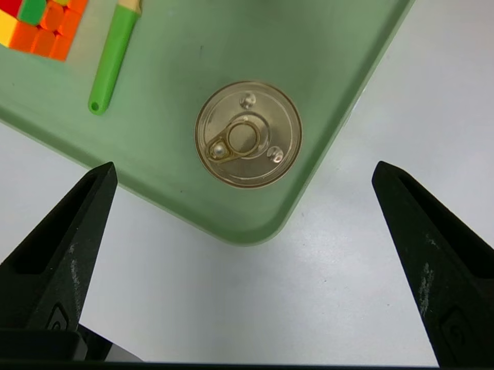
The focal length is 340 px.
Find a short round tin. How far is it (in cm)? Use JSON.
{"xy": [249, 121], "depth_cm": 20.0}
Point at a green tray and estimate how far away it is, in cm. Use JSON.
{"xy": [304, 45], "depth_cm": 22.9}
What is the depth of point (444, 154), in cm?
22.7
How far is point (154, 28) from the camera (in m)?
0.242
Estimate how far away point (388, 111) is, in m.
0.229
